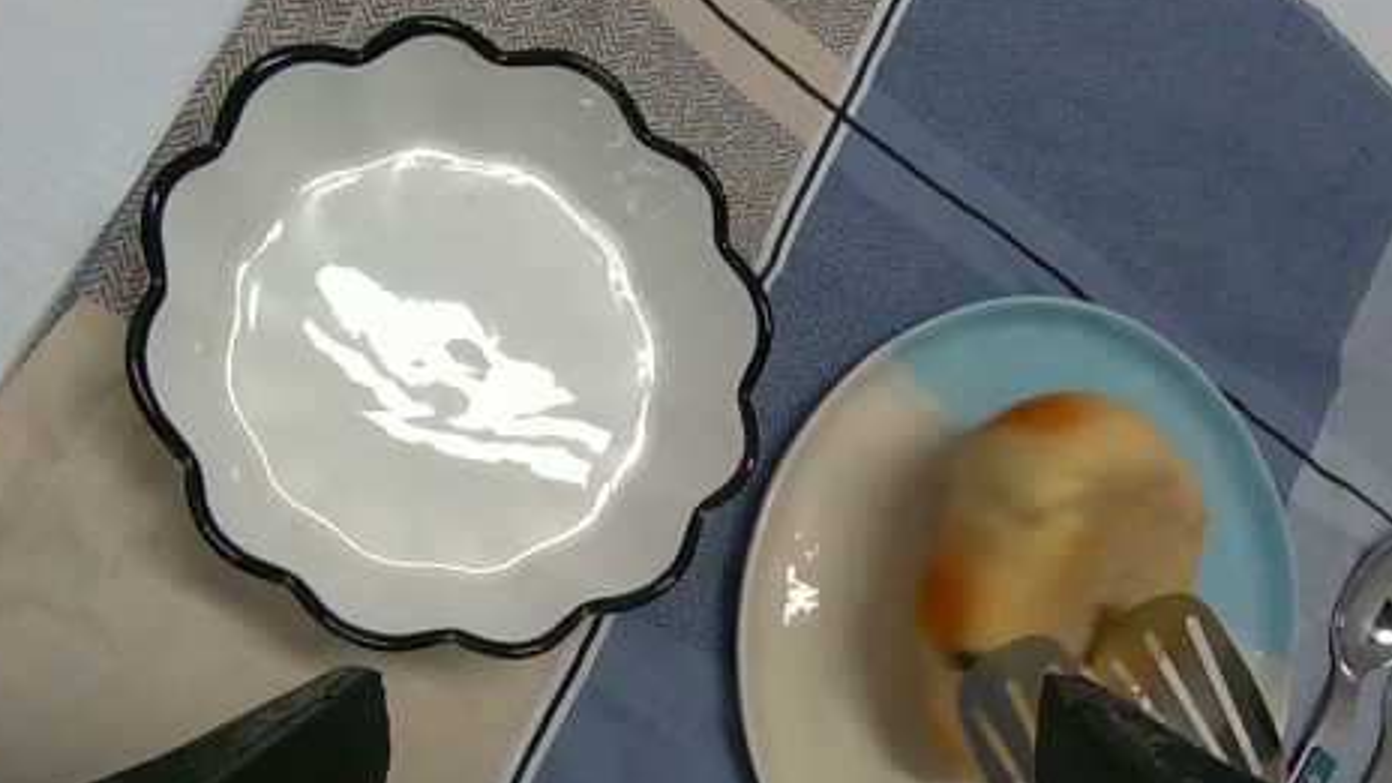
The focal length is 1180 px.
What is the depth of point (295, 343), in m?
0.277
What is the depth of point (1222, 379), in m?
0.403
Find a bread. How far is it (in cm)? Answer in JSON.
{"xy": [1075, 508], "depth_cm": 29.4}
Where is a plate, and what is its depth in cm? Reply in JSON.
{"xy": [454, 322], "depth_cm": 29.2}
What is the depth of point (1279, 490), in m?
0.414
